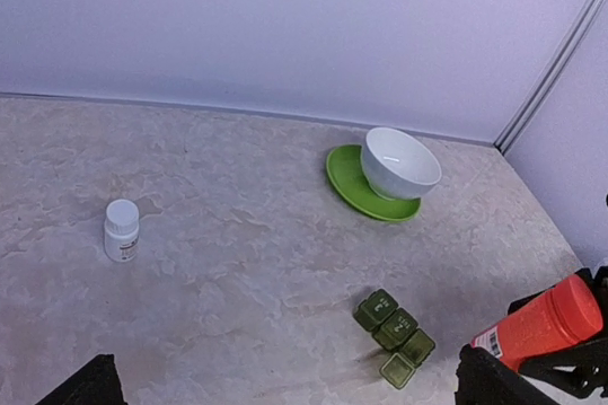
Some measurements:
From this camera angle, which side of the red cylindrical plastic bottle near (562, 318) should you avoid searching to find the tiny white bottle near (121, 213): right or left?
right
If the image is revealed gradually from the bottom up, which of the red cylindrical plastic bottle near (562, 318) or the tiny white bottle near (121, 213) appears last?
the tiny white bottle
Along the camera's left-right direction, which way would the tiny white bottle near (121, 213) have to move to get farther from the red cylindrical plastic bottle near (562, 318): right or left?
left
